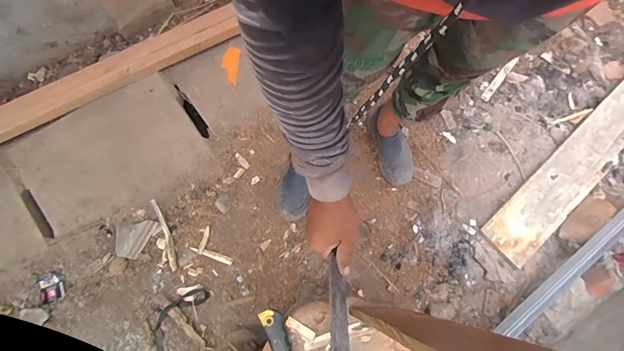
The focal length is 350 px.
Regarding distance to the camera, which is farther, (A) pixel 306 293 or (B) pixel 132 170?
(B) pixel 132 170

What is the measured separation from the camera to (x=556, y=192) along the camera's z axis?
1.147 m

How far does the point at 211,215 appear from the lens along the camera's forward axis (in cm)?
117.4

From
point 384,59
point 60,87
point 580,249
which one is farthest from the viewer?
point 60,87

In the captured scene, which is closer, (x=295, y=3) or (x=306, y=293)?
(x=295, y=3)

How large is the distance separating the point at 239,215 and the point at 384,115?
0.571 m

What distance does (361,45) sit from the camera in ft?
2.009

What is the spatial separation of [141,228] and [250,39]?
976mm

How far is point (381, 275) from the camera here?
3.634 ft

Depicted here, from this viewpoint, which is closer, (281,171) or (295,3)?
(295,3)

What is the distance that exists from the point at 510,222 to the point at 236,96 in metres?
1.042

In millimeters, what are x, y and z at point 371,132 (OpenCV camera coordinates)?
(206, -147, 1225)

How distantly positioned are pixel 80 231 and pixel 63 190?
15.6 centimetres

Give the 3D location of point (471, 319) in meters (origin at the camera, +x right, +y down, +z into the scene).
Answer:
(0.483, 0.435, 1.067)

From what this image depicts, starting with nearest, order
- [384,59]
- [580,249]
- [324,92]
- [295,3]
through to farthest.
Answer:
[295,3]
[324,92]
[384,59]
[580,249]

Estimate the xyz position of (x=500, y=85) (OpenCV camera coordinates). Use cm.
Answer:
(68.7, -32.7, 128.9)

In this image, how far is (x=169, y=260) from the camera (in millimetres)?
1112

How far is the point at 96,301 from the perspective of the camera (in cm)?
110.4

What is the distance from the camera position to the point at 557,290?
3.181ft

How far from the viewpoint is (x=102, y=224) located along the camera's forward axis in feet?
3.855

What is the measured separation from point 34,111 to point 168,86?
431 mm

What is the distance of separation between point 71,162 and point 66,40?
0.447m

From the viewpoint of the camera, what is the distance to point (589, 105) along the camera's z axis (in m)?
1.272
